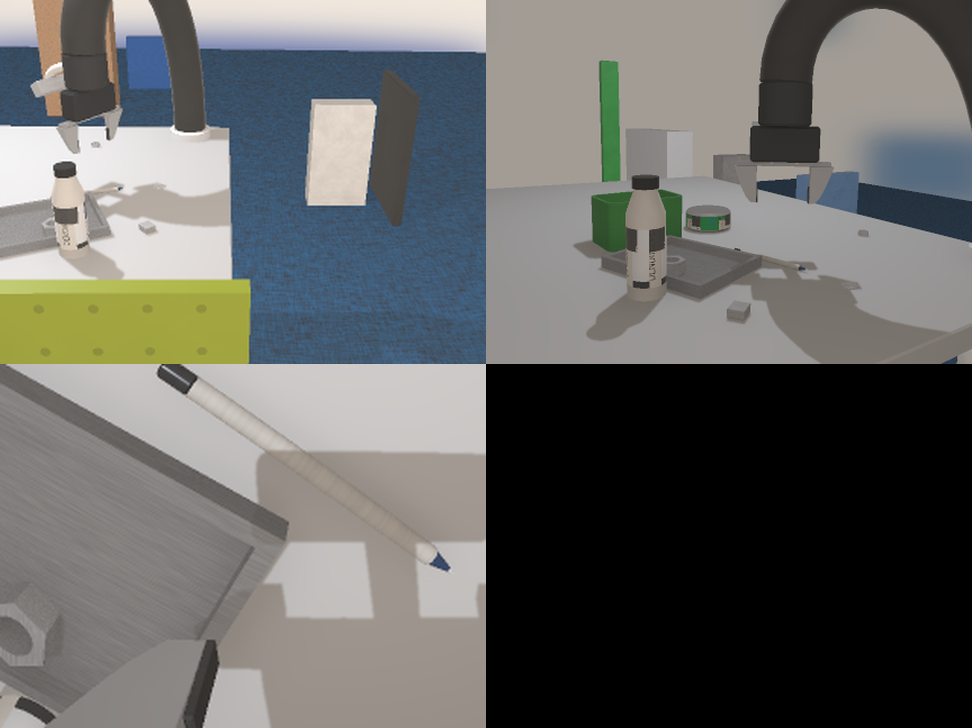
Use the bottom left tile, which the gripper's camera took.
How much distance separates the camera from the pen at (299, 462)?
0.172 metres.
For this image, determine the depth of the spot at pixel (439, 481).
0.175 metres.
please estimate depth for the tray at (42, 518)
0.203 metres.
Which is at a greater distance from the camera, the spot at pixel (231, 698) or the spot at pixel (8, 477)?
The spot at pixel (231, 698).
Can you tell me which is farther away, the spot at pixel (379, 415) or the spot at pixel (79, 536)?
The spot at pixel (79, 536).
